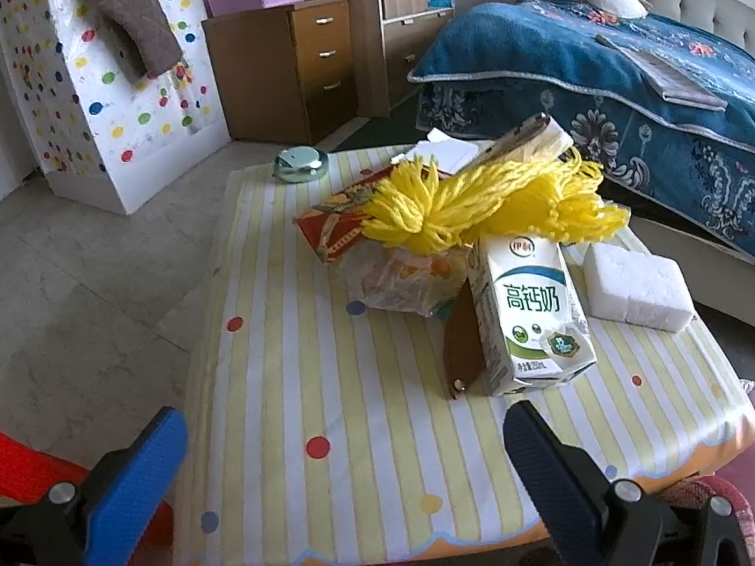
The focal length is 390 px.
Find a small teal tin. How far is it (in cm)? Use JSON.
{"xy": [301, 162], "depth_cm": 43.2}
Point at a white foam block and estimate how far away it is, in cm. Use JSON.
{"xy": [637, 289], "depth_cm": 24.6}
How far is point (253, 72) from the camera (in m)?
1.27
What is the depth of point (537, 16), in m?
0.49
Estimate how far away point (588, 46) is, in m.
0.43
